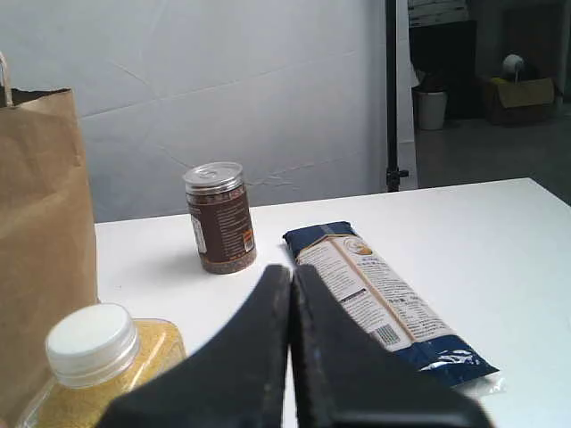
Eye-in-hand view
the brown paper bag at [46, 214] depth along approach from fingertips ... 20.6 cm
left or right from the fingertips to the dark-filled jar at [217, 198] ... left
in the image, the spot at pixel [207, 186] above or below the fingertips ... above
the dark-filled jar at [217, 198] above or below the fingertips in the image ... above
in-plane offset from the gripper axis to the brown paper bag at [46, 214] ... left: 17.6 cm / down: 5.5 cm
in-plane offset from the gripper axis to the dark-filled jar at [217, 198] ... left: 7.5 cm / down: 10.6 cm
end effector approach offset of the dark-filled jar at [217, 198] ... 37.2 cm
